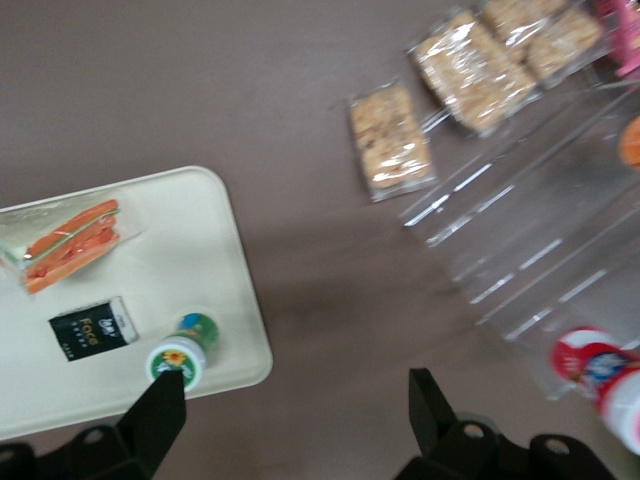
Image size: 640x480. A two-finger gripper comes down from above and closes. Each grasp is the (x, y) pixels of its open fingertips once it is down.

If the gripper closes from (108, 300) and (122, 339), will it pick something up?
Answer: No

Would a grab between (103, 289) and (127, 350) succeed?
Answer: Yes

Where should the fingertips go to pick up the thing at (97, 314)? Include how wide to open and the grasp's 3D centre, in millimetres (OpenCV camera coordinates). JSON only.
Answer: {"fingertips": [[85, 295], [111, 353]], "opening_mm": 76, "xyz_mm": [-262, 98, 443]}

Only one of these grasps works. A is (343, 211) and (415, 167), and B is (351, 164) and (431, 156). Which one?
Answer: B

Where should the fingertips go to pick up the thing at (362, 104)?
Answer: [[347, 150], [428, 131]]

